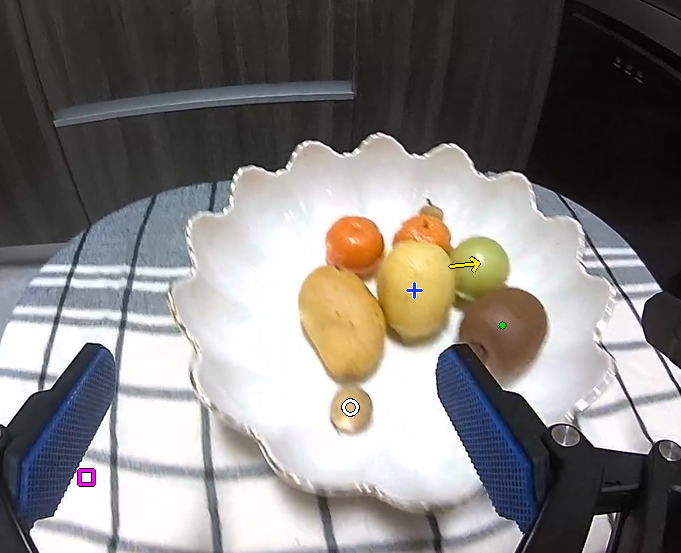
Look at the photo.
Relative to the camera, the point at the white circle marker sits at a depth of 23 cm.
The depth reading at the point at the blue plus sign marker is 26 cm.
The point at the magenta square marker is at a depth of 20 cm.
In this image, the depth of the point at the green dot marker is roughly 24 cm.
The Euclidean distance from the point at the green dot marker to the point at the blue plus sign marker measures 6 cm.
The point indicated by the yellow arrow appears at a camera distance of 28 cm.
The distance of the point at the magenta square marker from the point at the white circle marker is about 17 cm.
